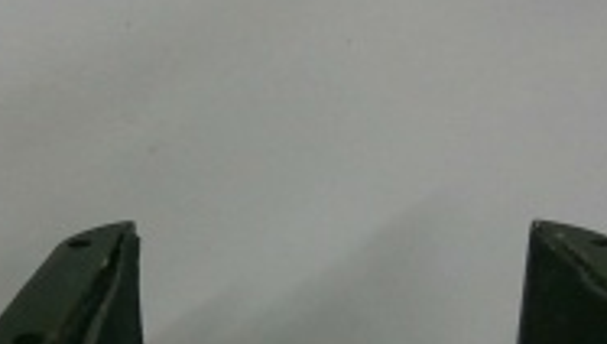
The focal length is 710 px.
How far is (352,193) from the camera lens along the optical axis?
13.9 centimetres

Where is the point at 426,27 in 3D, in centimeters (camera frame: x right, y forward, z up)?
(2.7, 16.1, 3.2)

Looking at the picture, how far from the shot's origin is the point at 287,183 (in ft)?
0.452

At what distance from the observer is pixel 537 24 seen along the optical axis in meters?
0.167

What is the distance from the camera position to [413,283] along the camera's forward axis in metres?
0.132

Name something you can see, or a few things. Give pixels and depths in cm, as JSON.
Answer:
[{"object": "desk", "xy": [238, 27], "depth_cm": 15.3}]

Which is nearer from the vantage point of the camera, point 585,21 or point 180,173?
point 180,173

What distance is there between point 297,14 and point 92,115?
50mm

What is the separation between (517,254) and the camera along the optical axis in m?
0.139

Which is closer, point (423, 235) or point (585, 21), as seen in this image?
point (423, 235)

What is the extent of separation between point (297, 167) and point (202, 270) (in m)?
0.028

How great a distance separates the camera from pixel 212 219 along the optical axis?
0.433ft

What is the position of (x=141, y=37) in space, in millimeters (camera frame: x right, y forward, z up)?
(-34, 148, 28)

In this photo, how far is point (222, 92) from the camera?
0.476ft

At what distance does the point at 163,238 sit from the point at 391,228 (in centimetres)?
4.4

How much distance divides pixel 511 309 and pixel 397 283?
0.022 metres

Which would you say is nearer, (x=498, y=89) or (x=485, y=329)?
(x=485, y=329)

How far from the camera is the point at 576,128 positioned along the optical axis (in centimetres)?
15.5
